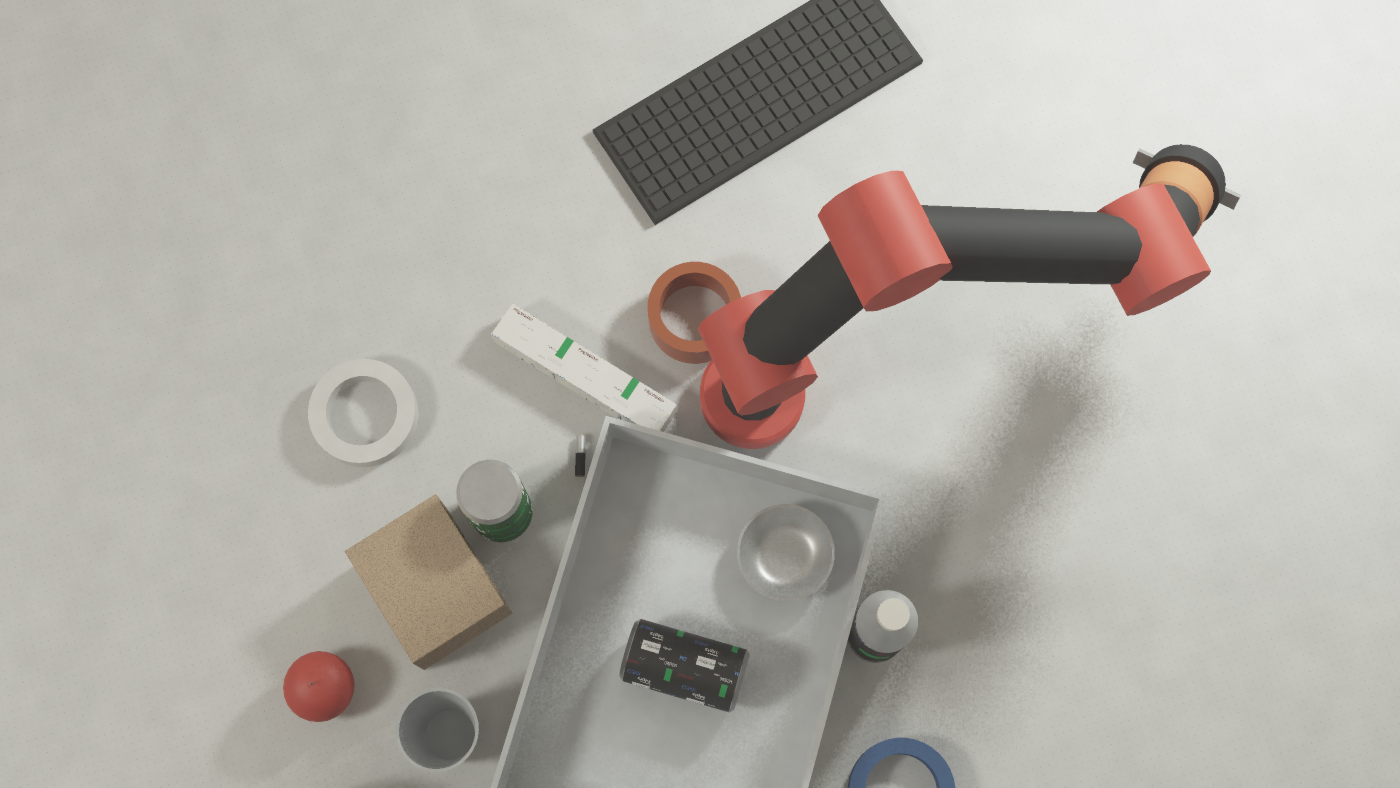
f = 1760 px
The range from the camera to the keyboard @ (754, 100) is 2.0 m.
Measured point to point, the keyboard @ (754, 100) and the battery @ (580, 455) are 0.4 m apart.
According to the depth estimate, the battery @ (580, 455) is 1.9 m from the camera.
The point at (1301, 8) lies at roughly 2.0 m from the camera.
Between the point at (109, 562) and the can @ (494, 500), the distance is 0.4 m.
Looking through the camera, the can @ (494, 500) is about 1.8 m away.
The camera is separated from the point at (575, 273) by 1.9 m.
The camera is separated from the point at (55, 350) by 1.9 m.
